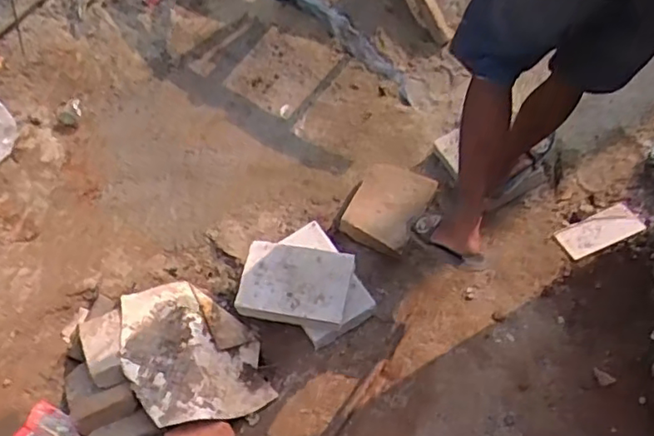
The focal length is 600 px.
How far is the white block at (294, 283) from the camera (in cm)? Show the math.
Endpoints: (241, 276), (347, 293)
True size ~ 29.1 cm
Size in pixels = sqrt((347 - 241)**2 + (293 - 276)**2) = 107 px
Depth = focal length * true size / size in pixels = 600 * 29.1 / 107 = 163.2 cm
